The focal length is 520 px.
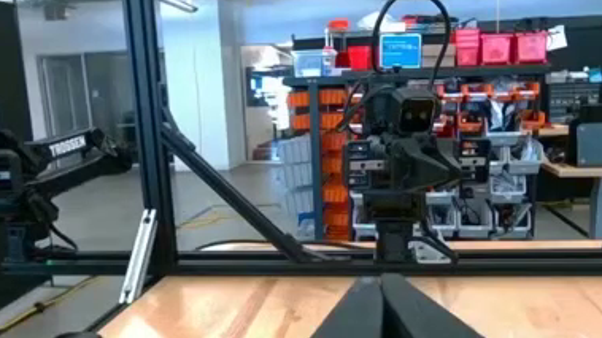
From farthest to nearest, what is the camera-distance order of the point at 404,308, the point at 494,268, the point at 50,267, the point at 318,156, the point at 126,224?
the point at 126,224 > the point at 318,156 > the point at 50,267 > the point at 494,268 > the point at 404,308

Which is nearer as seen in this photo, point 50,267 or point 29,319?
point 50,267

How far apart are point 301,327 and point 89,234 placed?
334.4 centimetres

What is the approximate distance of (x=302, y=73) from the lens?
9.204ft

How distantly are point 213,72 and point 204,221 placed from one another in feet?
6.69

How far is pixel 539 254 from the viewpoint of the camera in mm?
760

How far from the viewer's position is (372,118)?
0.65m

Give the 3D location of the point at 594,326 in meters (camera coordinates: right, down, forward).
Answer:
(0.330, 0.176, 0.548)

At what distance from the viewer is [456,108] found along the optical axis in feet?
7.33

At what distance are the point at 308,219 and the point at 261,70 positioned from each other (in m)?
2.79

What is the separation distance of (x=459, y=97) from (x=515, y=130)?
0.28 meters

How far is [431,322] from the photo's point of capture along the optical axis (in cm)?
7.7

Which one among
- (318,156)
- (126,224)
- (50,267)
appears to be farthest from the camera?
(126,224)

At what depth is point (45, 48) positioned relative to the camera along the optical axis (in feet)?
17.20

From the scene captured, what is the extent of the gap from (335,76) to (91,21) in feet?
11.60

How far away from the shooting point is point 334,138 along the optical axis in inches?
105.79

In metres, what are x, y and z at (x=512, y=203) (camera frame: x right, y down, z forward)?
(0.935, 0.154, 2.223)

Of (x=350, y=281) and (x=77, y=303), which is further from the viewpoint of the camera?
(x=77, y=303)

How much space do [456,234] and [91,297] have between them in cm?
215.9

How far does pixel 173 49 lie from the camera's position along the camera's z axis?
5.37 metres

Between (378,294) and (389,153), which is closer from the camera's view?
(378,294)

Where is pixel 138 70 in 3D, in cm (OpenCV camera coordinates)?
(-23.5, -14.2, 77.0)

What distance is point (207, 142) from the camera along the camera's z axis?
5.36 m
